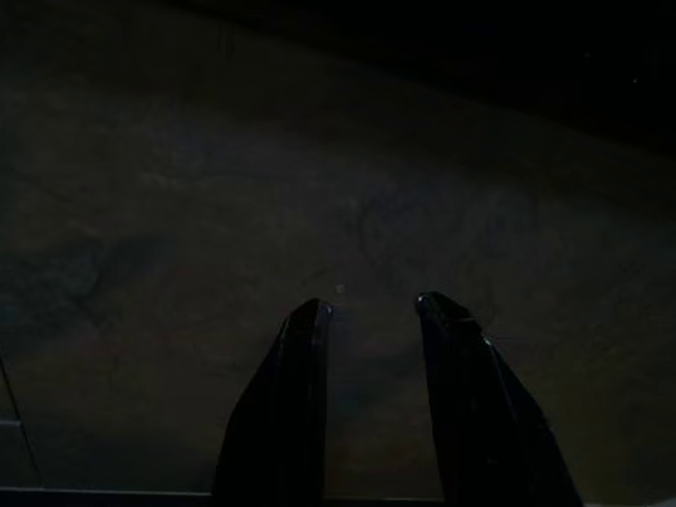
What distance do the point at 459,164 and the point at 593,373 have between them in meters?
0.295

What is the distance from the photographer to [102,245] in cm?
28.3

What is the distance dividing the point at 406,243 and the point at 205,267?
12.1 centimetres

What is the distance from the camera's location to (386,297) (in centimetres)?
33.4

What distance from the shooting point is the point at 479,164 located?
250mm

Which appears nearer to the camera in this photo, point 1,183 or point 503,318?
point 1,183

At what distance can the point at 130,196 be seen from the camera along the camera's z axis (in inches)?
10.16

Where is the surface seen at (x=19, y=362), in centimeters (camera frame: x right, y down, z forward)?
(-23.6, 8.1, 37.2)

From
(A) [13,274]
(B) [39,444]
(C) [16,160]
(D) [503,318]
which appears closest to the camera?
(C) [16,160]

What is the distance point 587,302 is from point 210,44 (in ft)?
0.994

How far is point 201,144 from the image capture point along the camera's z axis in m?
0.236

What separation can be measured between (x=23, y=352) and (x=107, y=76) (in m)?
0.249

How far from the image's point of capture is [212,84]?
212 mm

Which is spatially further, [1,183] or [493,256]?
[493,256]

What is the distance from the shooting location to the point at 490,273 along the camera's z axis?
12.68 inches

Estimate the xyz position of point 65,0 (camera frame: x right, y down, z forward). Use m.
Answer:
(-0.100, -0.093, 0.181)

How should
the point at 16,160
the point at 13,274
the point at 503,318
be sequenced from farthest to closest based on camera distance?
the point at 503,318 → the point at 13,274 → the point at 16,160

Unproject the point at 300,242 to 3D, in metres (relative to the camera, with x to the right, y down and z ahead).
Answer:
(-0.021, -0.007, 0.290)

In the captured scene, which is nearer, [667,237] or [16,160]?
[16,160]

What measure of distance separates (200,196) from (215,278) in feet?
0.218

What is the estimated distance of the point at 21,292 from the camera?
12.15 inches

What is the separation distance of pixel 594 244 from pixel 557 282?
1.53 inches

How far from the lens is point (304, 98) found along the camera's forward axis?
21.9 centimetres
